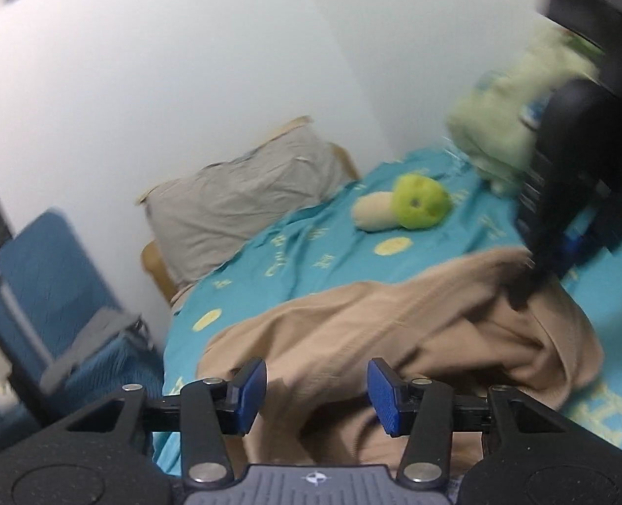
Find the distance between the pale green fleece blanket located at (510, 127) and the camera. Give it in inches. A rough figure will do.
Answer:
The pale green fleece blanket located at (510, 127) sits about 18 in away.
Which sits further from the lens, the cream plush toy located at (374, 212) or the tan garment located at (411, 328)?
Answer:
The cream plush toy is more distant.
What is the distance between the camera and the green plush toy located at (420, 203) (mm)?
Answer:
647 mm.
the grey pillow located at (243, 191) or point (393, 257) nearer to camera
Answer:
That's point (393, 257).
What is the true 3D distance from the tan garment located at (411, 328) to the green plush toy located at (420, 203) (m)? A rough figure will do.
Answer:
Looks like 0.51 m.
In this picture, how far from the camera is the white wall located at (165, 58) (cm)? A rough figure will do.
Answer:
128 cm, roughly.
